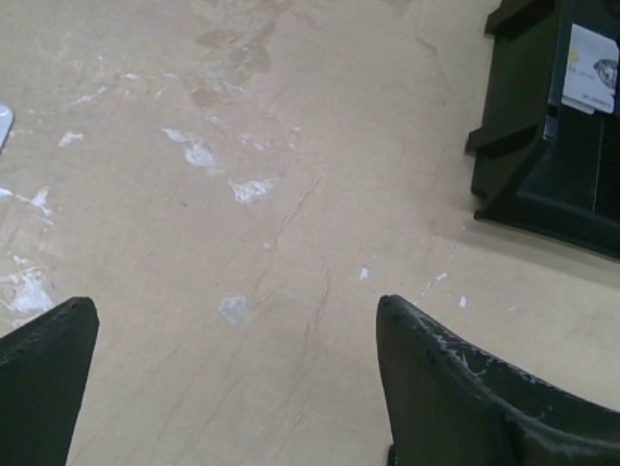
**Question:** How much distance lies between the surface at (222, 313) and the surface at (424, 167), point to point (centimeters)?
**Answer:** It comes to 16.4 cm.

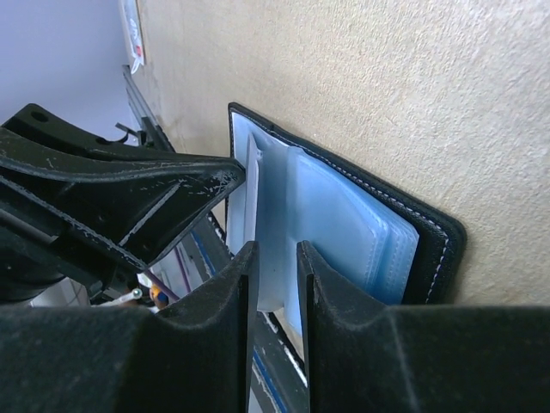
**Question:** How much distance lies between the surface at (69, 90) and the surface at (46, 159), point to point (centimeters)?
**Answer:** It comes to 56.5 cm.

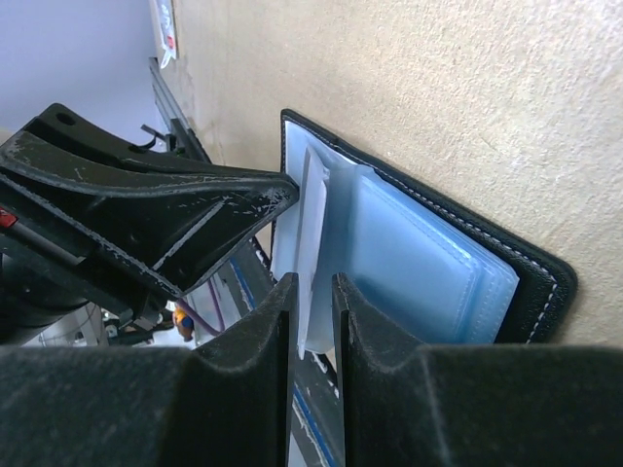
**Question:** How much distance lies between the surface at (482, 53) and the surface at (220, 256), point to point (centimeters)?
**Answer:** It comes to 14.8 cm.

